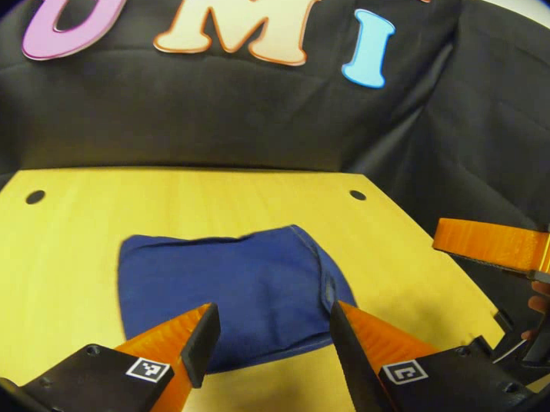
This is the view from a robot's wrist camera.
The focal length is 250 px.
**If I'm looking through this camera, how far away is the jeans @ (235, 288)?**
Its depth is about 0.278 meters.

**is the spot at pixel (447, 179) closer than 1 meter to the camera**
yes

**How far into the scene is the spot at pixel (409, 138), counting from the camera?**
Maybe 0.740 meters.

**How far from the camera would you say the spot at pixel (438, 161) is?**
I'd say 0.709 meters.

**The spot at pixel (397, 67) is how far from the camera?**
Roughly 0.531 meters from the viewpoint.

